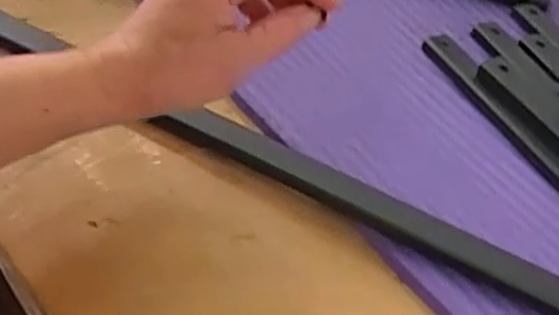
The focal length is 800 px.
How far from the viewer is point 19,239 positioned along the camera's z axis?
430mm

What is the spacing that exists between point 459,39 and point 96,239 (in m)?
0.304

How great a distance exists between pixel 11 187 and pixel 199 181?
105 mm

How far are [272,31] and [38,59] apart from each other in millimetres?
109

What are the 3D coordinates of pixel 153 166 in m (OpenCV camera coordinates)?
(-0.071, 0.005, 0.449)

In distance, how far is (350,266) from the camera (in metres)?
0.420

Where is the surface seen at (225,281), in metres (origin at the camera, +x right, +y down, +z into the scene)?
(-0.028, 0.064, 0.411)

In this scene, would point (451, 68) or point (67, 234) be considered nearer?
point (67, 234)

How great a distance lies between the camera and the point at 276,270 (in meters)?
0.414

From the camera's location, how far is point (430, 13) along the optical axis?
1.974ft

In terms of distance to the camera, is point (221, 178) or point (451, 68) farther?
point (451, 68)

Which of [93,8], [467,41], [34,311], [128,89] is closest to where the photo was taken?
[128,89]

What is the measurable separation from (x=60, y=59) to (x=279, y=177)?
0.140 meters

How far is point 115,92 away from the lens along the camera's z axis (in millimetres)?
364

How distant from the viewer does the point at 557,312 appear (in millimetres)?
416

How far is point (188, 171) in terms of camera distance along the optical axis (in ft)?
1.466

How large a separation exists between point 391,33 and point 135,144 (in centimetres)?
20.8

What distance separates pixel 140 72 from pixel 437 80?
26.5cm

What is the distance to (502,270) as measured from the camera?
1.395 ft

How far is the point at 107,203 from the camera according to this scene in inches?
17.12

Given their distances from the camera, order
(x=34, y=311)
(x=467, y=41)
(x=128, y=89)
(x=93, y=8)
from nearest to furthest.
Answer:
1. (x=128, y=89)
2. (x=34, y=311)
3. (x=93, y=8)
4. (x=467, y=41)

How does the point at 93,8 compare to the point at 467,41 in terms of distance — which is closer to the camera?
the point at 93,8

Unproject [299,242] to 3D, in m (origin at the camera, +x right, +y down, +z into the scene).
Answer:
(0.010, 0.045, 0.426)
